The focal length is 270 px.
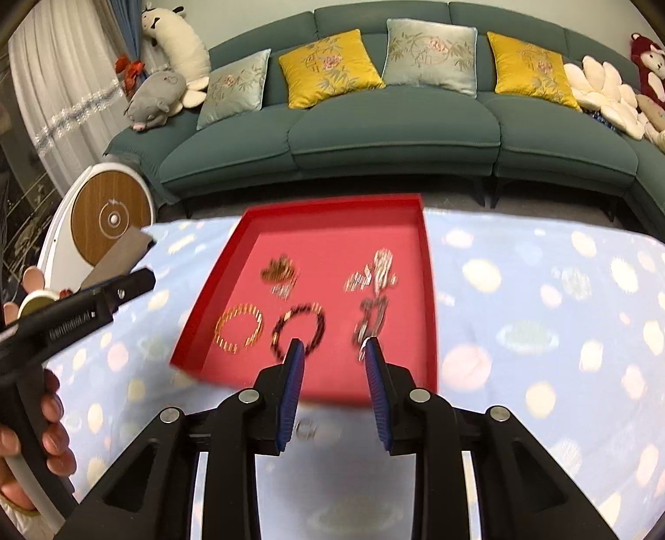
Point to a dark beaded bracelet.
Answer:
(299, 329)

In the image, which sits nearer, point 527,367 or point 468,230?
point 527,367

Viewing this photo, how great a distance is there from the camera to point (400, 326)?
0.835 feet

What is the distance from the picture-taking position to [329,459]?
0.600ft

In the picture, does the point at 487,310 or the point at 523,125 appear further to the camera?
the point at 523,125

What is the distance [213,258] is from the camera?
38.9cm

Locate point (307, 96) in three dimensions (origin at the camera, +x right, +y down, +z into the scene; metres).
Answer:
(-0.108, -0.742, 0.973)

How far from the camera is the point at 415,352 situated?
0.232 metres

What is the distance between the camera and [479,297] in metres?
0.255

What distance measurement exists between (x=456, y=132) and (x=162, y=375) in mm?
904

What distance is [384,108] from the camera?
77.7 cm

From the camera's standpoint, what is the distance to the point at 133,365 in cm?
28.0

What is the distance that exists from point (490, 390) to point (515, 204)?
99.8 cm

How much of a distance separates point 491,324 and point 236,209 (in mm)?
1267

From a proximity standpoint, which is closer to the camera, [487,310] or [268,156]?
[487,310]

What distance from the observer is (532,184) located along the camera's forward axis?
3.102ft

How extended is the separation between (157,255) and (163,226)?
116 mm

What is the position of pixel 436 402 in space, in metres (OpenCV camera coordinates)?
(0.032, 0.041, 0.071)
